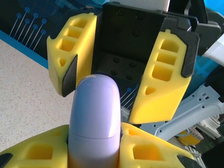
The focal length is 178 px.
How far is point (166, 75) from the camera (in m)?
0.106
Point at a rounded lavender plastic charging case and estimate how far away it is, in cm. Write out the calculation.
Location: (95, 120)
Opposite edges: (69, 127), (120, 127)
Size in the image = 120 − 69 = 51 px
True size ≈ 1.9 cm
Depth = focal length × true size ÷ size in the image = 178 × 1.9 ÷ 51 = 6.6 cm
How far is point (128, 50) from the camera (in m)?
0.163
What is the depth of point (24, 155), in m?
0.063
